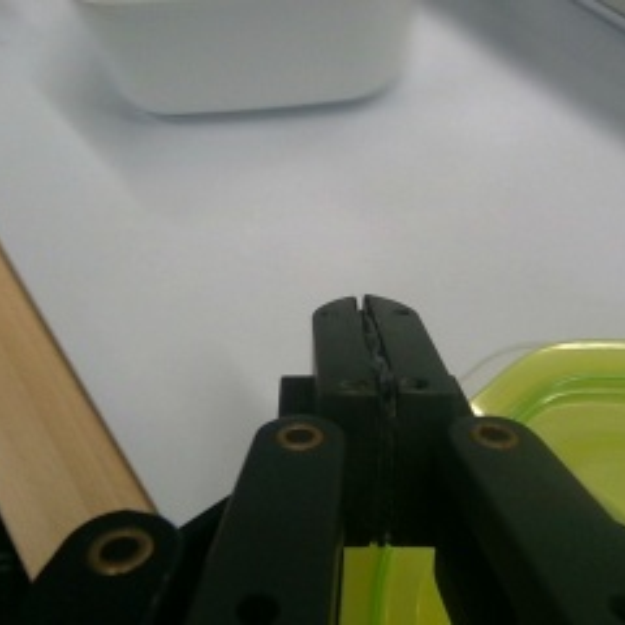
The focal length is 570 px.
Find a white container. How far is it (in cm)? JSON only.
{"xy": [199, 55], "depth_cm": 19.5}
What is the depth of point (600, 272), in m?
0.183
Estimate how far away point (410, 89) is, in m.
0.223
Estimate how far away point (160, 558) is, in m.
0.054
